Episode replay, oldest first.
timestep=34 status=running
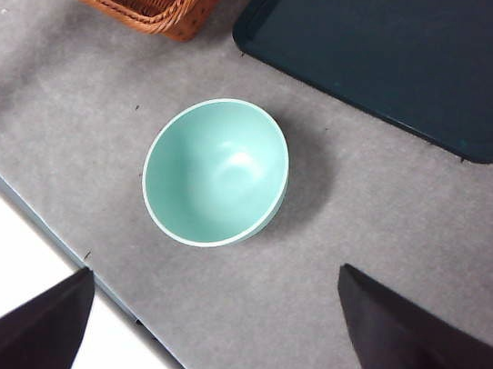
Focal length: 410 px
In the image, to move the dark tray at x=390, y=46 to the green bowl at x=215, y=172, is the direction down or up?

down

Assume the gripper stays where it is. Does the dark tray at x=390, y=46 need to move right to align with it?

nope

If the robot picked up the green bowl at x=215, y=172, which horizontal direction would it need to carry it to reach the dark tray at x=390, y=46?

right

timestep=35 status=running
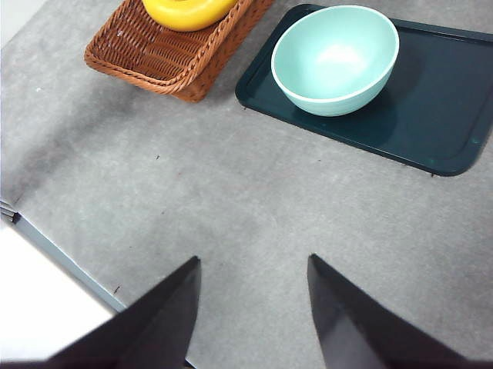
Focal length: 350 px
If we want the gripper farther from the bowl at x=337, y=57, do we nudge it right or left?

left

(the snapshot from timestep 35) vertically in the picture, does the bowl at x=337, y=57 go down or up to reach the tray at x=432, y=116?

down

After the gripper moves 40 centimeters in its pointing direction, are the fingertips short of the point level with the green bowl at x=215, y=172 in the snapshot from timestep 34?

nope

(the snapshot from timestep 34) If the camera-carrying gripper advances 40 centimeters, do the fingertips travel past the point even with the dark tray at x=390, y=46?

yep

